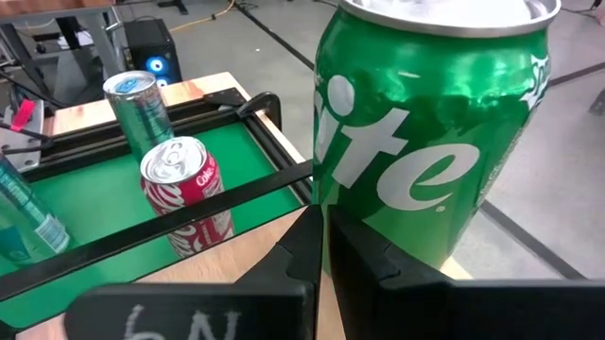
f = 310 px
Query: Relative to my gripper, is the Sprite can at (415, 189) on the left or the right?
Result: Right.
